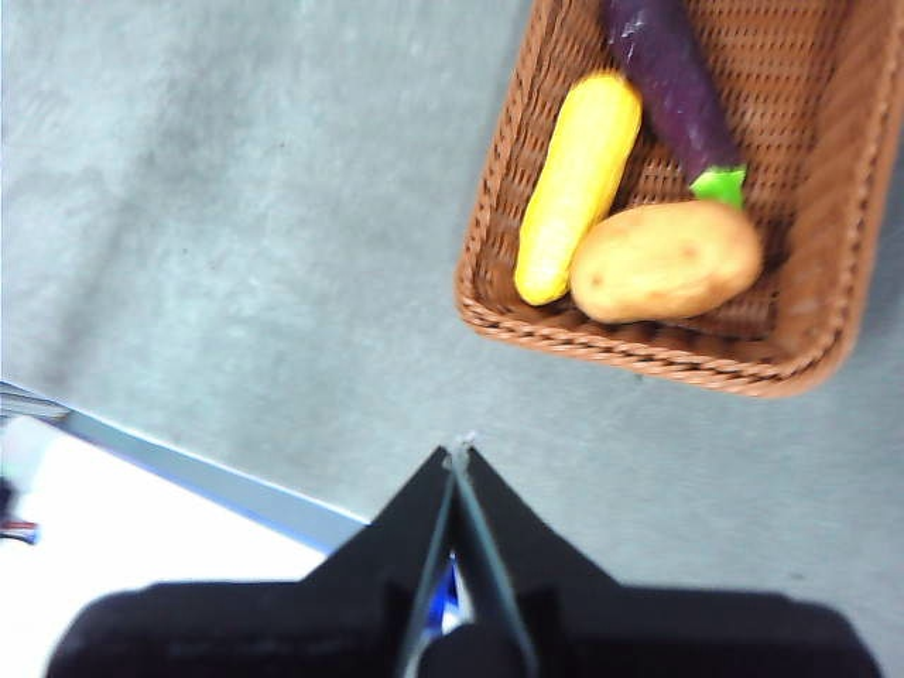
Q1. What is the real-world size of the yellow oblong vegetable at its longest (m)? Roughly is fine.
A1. 0.14

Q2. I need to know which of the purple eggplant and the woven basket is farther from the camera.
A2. purple eggplant

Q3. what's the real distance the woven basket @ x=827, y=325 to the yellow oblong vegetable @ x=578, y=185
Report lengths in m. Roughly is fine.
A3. 0.14

